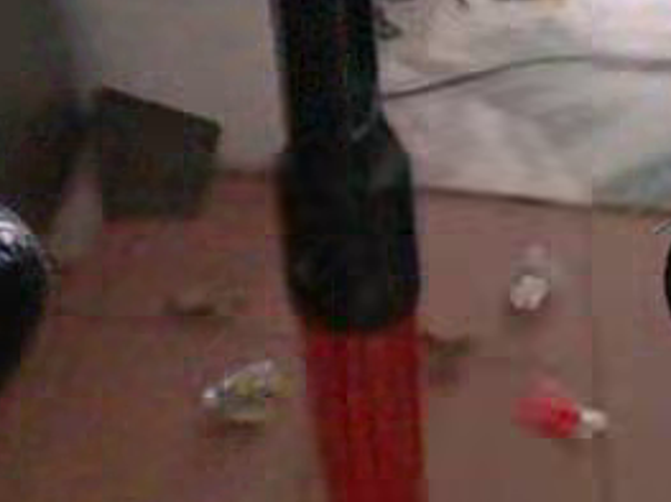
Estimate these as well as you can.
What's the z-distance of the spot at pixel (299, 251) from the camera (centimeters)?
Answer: 15.9
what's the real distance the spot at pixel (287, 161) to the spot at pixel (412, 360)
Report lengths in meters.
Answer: 0.052
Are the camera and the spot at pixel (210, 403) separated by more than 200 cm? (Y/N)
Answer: N.
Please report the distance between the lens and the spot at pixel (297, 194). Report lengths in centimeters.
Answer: 15.1
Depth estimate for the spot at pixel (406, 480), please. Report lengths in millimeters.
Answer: 206
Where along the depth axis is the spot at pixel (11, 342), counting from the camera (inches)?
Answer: 3.8
